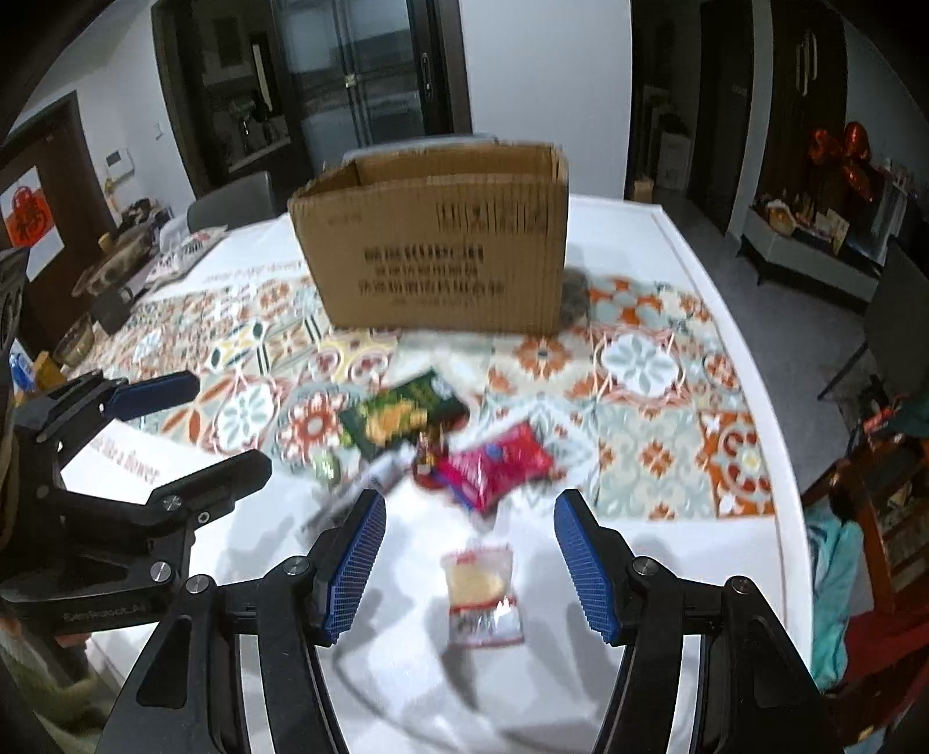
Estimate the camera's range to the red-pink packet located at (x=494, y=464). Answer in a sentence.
From where the picture was taken, the red-pink packet located at (x=494, y=464) is about 0.221m away.
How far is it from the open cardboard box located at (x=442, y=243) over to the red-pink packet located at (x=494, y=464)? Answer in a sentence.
The estimated distance from the red-pink packet located at (x=494, y=464) to the open cardboard box located at (x=442, y=243) is 0.172m.
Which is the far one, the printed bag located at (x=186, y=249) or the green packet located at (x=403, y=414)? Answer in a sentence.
Ranking the printed bag located at (x=186, y=249) and the green packet located at (x=403, y=414) by depth, the farther comes out as the printed bag.
